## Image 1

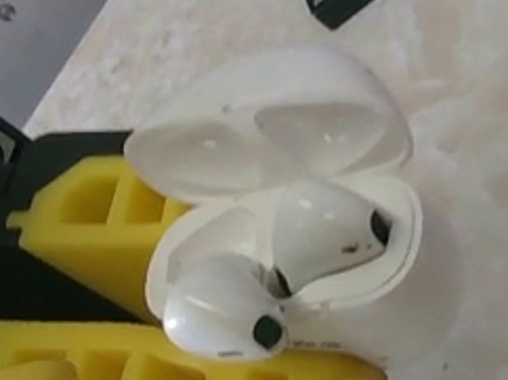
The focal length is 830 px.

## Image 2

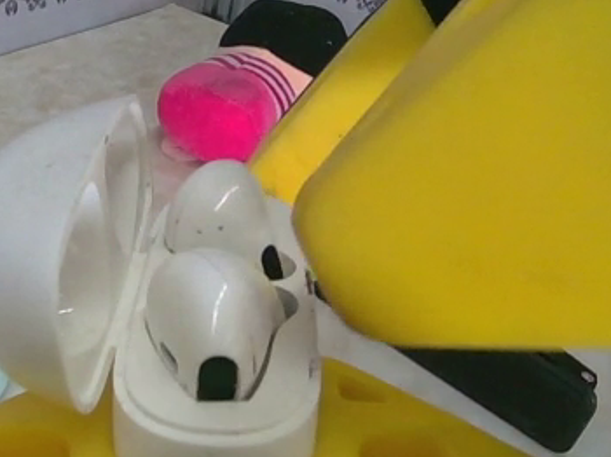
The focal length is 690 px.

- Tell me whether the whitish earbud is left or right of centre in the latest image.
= left
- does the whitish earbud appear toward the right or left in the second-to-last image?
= right
